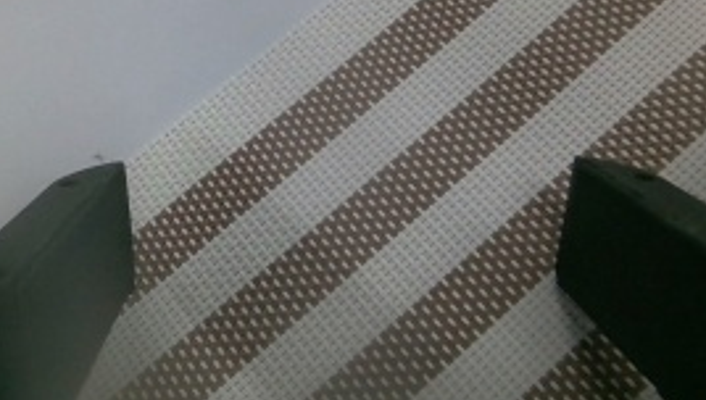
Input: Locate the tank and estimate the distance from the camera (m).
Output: No tank in view, so I can't say.
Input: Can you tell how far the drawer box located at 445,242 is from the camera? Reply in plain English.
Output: The camera can't see the drawer box from here.
Input: Depth reading at the placemat located at 475,169? Reply in plain English.
Output: Looks like 0.113 metres.
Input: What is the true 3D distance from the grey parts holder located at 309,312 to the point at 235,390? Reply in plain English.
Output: This photo doesn't show any grey parts holder.
Input: Can you tell how far the point at 225,322 is from the camera? Reply in plain English.
Output: Depth: 0.108 metres.
